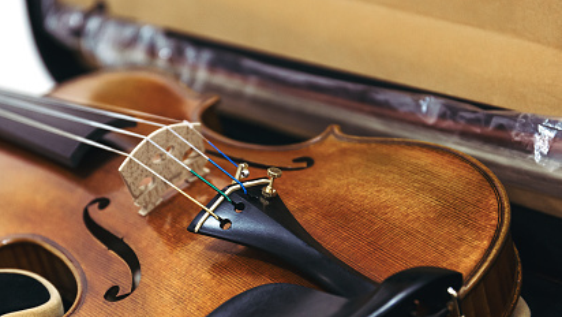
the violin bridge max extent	43 mm.
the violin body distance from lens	424 mm.
